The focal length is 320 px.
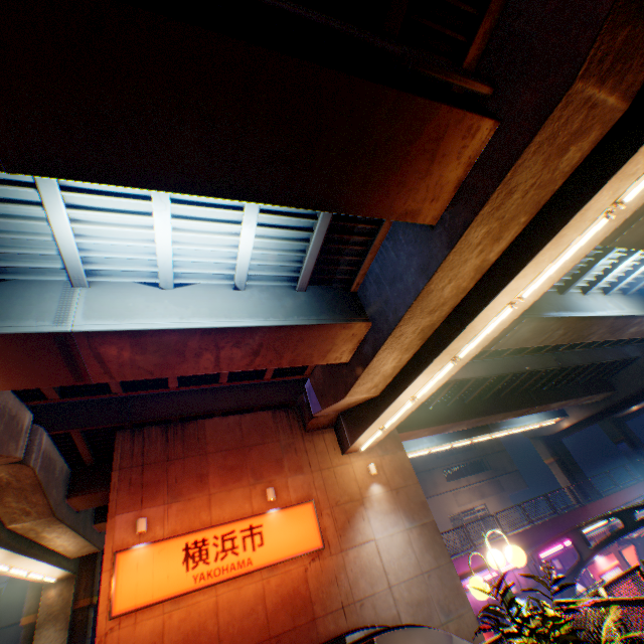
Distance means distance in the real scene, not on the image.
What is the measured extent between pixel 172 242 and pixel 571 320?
605 inches

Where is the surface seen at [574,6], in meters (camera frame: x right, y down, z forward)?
(3.48, -4.36, 4.45)

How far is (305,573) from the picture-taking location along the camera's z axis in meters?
11.4

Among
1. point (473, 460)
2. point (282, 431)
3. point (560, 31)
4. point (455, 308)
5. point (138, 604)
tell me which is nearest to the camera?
point (560, 31)

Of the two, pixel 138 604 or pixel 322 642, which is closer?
pixel 322 642

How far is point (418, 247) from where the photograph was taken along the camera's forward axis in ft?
24.5

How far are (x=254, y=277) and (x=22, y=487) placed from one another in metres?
10.9

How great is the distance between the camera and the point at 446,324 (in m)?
8.66

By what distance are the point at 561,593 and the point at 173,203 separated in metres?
24.1

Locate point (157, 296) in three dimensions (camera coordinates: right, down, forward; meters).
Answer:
(-3.96, -0.62, 7.75)

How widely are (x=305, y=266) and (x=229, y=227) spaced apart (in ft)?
7.06

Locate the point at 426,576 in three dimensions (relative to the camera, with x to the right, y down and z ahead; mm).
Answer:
(4025, 9820, 12445)

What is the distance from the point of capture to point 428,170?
5.94 metres

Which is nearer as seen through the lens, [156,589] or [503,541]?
[156,589]

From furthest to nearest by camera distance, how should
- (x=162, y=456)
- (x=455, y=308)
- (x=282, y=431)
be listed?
(x=282, y=431)
(x=162, y=456)
(x=455, y=308)

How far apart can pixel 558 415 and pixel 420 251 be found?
3640 centimetres

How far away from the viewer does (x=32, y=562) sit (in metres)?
14.4

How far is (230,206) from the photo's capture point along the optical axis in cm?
713

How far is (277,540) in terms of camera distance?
11.6 meters

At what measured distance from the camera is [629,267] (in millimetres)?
14727

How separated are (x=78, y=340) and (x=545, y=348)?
76.1 feet

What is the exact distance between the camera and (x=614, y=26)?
13.9 ft
